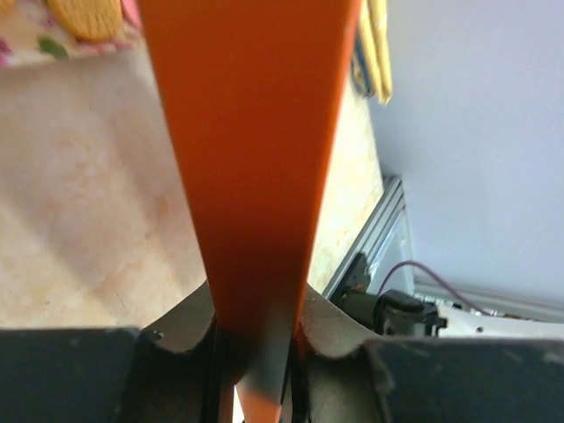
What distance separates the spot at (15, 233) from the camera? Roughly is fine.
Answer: It's roughly 227mm from the lens.
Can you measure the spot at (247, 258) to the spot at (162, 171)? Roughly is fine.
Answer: It's about 270mm.
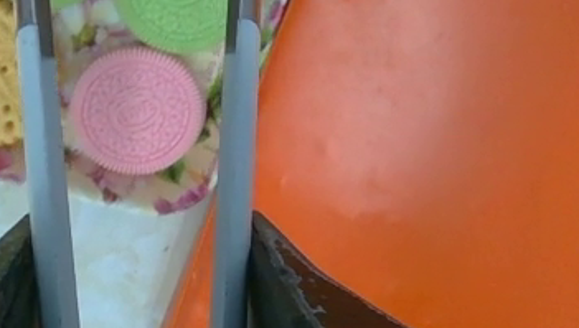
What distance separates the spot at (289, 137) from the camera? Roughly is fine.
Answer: It's roughly 255mm from the lens.
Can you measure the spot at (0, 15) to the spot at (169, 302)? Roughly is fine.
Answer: It's about 125mm.
